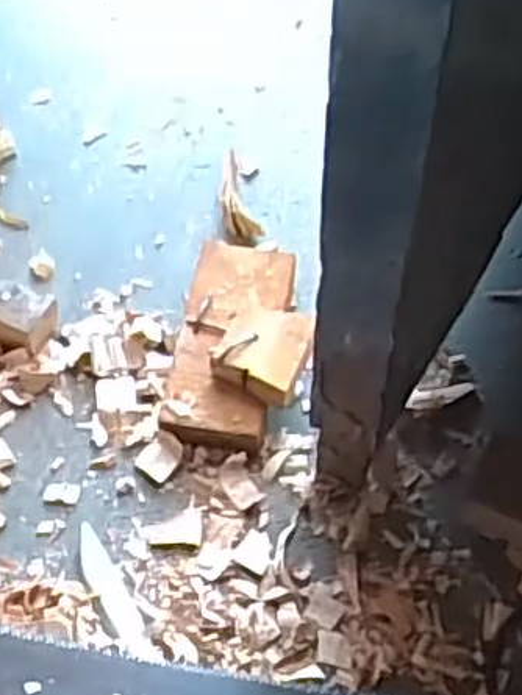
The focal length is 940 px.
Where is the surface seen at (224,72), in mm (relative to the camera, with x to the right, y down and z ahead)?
(-37, -270, 943)

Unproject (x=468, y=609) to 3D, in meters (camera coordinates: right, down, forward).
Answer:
(0.141, 0.179, 0.643)

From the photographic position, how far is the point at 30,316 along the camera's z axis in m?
0.74

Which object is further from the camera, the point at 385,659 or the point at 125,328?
the point at 125,328

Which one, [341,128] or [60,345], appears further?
[60,345]

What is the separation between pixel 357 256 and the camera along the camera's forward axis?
0.51 metres

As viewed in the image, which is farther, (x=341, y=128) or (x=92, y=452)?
(x=92, y=452)

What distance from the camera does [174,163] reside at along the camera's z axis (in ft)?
2.90

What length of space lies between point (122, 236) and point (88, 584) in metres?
0.32

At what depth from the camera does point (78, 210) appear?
84.9cm

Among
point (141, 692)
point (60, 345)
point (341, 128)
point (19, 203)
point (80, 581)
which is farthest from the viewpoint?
point (19, 203)

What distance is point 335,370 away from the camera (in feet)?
1.96

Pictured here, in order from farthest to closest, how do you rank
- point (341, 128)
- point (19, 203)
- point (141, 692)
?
point (19, 203), point (141, 692), point (341, 128)

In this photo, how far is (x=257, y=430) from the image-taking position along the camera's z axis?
2.261 ft

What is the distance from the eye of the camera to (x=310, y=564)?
66.2 centimetres

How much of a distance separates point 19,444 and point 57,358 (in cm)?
7.9

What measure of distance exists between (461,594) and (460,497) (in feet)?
0.23

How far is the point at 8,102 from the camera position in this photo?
3.056 feet

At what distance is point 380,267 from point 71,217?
42.0cm

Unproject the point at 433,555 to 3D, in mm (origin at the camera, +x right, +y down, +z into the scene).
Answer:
(121, 146, 663)

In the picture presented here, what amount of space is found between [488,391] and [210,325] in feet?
0.73

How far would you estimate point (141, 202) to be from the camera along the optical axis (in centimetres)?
85.7

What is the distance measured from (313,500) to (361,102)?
33.8cm
